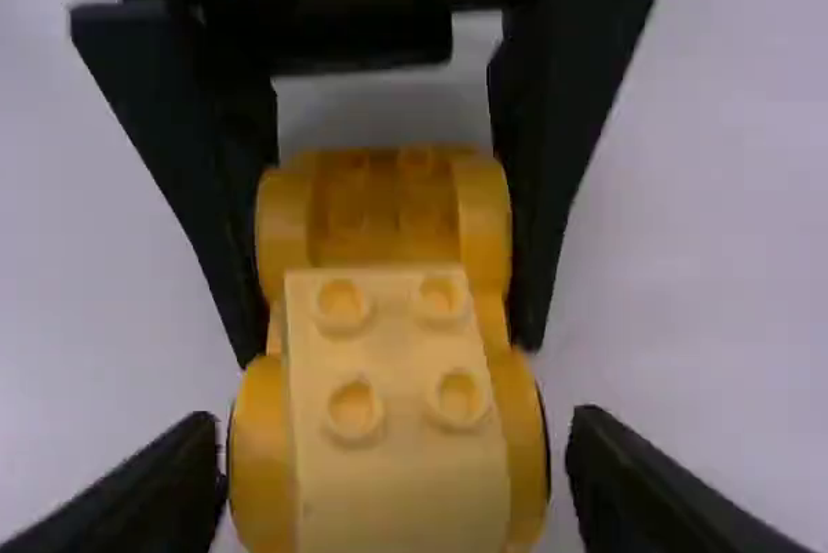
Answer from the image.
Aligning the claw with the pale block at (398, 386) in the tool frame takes 0 mm right and 15 mm up.
